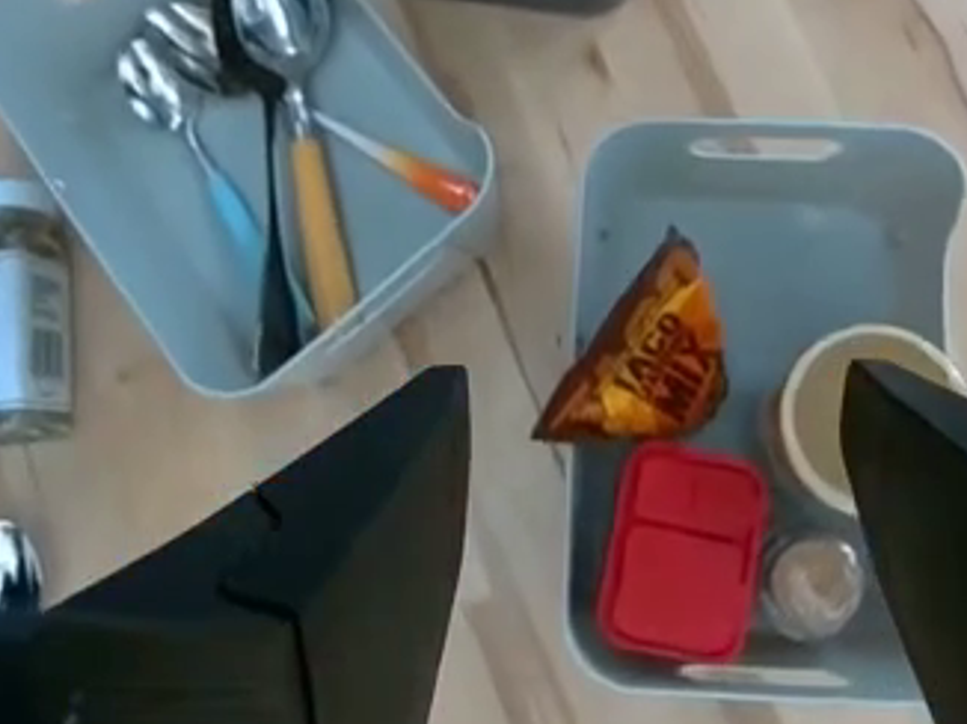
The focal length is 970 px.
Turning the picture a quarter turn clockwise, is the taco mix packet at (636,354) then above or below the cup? above
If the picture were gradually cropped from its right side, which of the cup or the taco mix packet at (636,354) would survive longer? the taco mix packet
